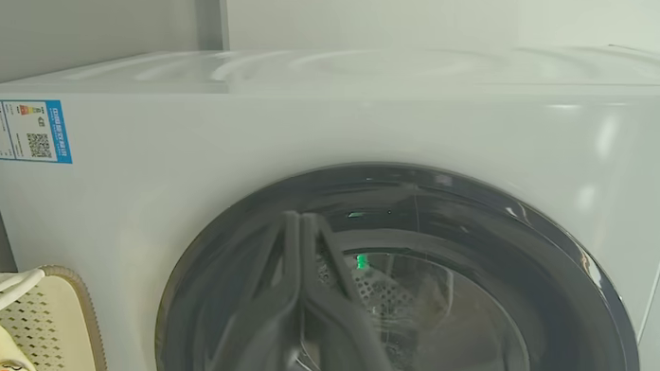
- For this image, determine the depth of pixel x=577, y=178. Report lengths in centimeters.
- 36.5 centimeters
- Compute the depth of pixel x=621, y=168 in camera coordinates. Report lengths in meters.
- 0.363 meters
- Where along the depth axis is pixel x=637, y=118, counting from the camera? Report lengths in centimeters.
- 34.2 centimeters
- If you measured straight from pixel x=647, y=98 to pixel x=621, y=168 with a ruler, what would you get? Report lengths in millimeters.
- 55 millimeters
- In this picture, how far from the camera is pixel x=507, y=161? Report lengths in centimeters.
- 36.4 centimeters
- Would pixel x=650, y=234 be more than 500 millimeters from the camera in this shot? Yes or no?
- No
